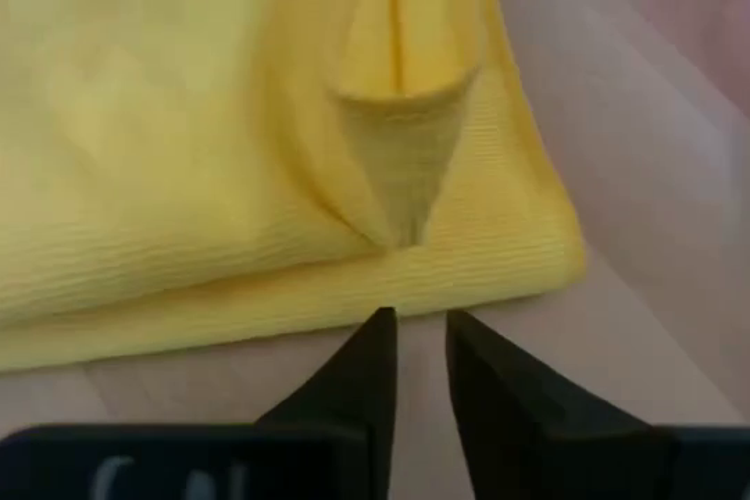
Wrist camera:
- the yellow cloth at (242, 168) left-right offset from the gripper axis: left by 4.8 cm
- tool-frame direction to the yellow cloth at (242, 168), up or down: up
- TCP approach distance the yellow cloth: 2.2 cm
